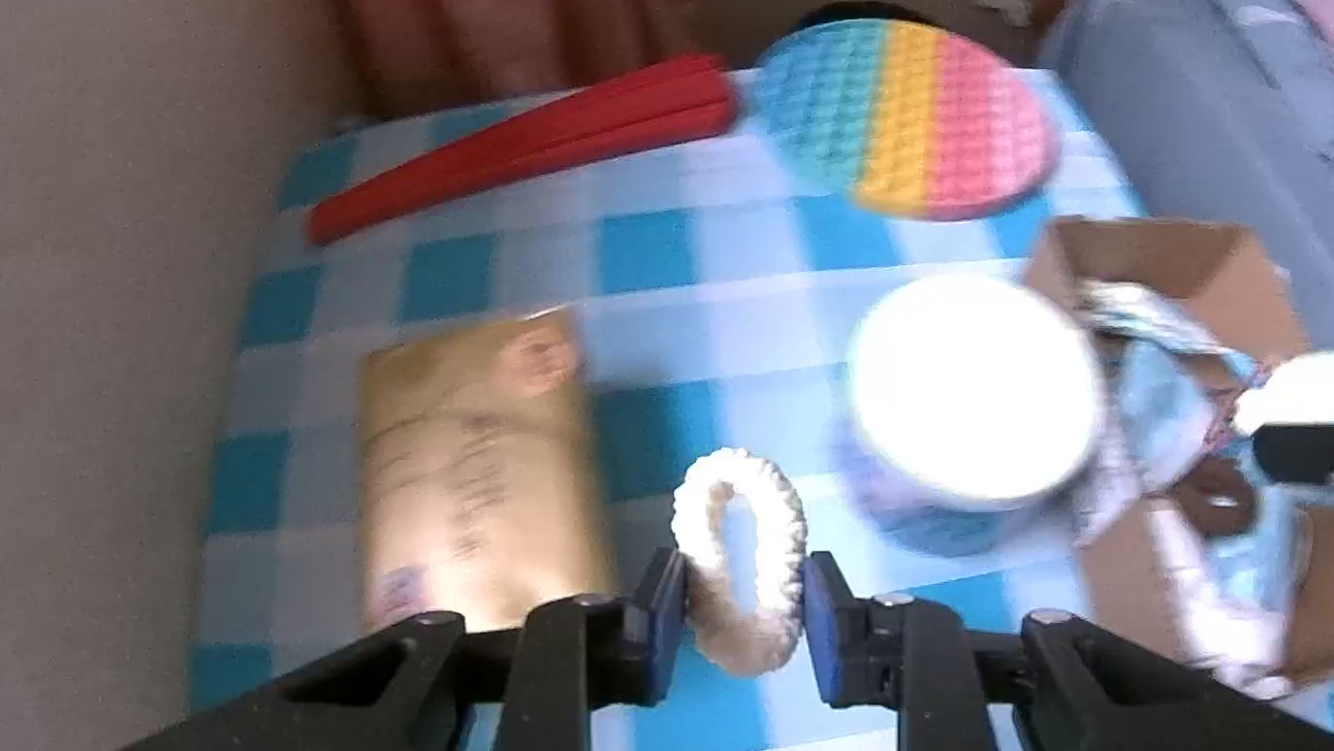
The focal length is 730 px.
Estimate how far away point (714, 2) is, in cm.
103.0
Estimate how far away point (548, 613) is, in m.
0.093
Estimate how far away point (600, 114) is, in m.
0.398
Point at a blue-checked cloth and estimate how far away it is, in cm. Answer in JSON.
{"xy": [718, 284], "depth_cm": 35.9}
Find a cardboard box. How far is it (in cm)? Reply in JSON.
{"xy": [1220, 271], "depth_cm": 32.9}
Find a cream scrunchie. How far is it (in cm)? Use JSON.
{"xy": [746, 643], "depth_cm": 13.0}
